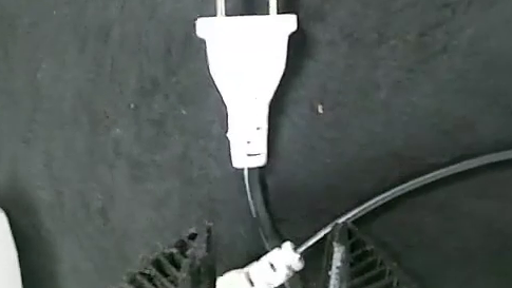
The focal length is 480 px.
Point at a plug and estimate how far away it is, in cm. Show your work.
Pixel: (246, 45)
Edges: (206, 48), (285, 65)
Size in pixels = √((285 − 206)² + (65 − 48)²) = 81 px
Actual size ≈ 2.0 cm
Depth = focal length × actual size ÷ size in pixels = 480 × 2.0 ÷ 81 = 11.9 cm
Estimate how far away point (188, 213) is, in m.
0.144
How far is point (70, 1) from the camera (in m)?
0.141
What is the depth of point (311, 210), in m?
0.135
